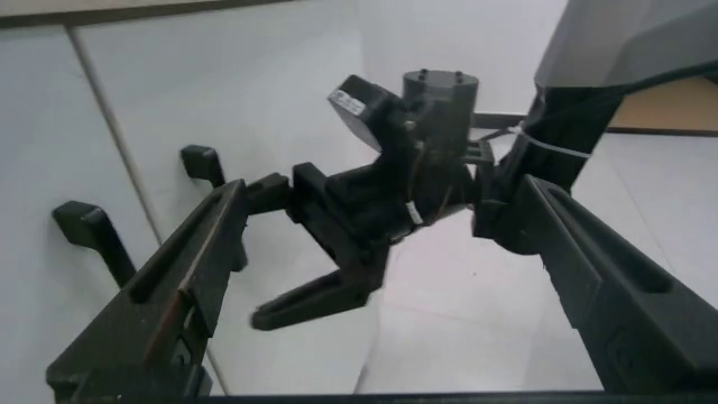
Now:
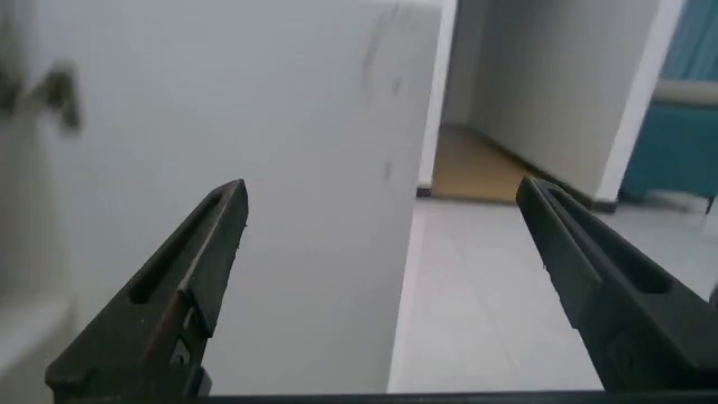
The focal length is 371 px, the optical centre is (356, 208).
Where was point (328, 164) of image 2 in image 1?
hidden
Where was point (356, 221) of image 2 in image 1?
hidden
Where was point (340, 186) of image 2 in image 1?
hidden
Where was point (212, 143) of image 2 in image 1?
hidden
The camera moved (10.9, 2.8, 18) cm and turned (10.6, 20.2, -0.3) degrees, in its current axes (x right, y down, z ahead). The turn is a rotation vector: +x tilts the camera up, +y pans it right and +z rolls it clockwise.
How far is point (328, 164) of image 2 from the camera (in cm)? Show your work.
Same point in image 1: hidden, so can't triangulate
Depth ≈ 41.4 cm
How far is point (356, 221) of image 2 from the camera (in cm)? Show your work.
Same point in image 1: hidden, so can't triangulate
Depth ≈ 43.6 cm
